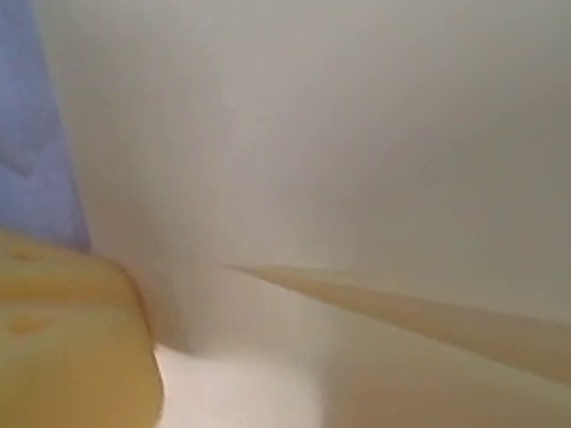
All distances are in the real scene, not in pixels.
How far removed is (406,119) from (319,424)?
0.129ft

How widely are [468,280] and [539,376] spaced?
0.40 inches

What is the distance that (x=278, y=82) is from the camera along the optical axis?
8.0 cm

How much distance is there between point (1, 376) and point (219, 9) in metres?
0.044

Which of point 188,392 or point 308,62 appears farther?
point 188,392

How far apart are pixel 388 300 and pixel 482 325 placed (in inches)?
0.41

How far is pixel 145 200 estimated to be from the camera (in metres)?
0.101

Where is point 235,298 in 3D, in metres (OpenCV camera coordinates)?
(-0.006, 0.010, 0.095)

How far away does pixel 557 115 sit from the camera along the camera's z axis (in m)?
0.061

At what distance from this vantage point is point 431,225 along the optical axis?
0.072 metres

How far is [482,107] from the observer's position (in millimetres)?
65

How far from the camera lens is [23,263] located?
0.107 m

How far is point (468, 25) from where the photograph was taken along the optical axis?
64 mm

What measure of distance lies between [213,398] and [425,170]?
1.93 inches

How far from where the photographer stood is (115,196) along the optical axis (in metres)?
0.106

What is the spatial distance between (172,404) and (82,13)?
0.176 ft

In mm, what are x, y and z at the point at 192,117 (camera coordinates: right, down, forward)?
(-10, -11, 90)

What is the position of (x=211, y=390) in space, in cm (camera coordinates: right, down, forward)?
(-0.9, 2.3, 10.5)

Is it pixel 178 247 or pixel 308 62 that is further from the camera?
pixel 178 247

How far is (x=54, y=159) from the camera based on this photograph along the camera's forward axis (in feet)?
0.371
